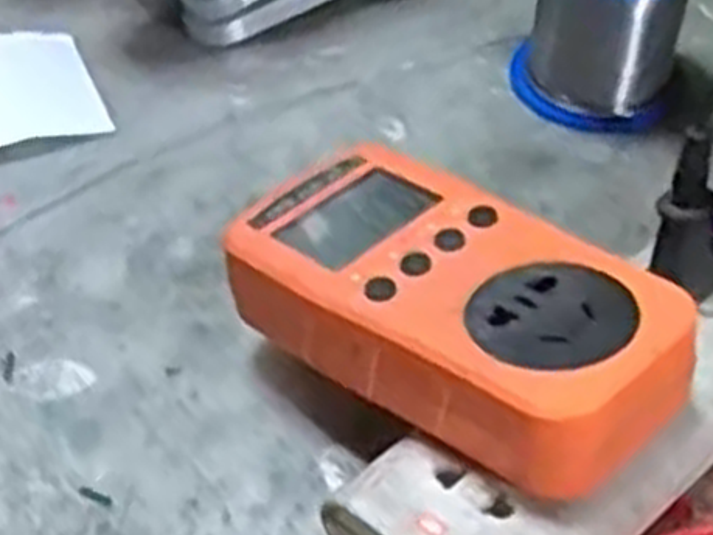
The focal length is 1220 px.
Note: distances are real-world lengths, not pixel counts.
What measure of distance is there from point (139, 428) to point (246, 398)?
0.03 meters

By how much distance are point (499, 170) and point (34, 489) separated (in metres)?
0.21

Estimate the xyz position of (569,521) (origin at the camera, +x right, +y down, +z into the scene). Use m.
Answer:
(0.053, 0.063, 0.308)

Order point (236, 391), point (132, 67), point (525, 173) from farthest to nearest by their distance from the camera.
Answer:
point (132, 67), point (525, 173), point (236, 391)

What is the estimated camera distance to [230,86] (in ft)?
1.61

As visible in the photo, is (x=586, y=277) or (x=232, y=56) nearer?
(x=586, y=277)

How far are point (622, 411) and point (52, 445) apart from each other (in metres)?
0.17

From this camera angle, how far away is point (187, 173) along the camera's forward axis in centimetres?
45.0

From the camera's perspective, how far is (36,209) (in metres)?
0.43

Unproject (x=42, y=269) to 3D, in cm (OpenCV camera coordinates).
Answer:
(-10.7, 0.1, 40.8)

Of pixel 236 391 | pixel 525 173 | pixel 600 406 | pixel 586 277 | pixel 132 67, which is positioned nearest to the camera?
pixel 600 406

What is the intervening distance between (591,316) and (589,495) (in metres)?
0.04

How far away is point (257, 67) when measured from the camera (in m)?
0.50

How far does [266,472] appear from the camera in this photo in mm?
354

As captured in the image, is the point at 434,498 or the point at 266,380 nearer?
the point at 434,498

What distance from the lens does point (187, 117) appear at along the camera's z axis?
47.5 cm

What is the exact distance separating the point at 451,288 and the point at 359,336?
2.8 centimetres

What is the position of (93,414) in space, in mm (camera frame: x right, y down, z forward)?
(-80, 45, 366)

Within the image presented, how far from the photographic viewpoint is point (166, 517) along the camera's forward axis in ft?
1.11

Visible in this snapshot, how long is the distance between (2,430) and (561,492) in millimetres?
165

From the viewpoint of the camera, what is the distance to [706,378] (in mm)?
340

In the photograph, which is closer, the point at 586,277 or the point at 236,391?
the point at 586,277

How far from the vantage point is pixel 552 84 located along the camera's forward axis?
18.93 inches
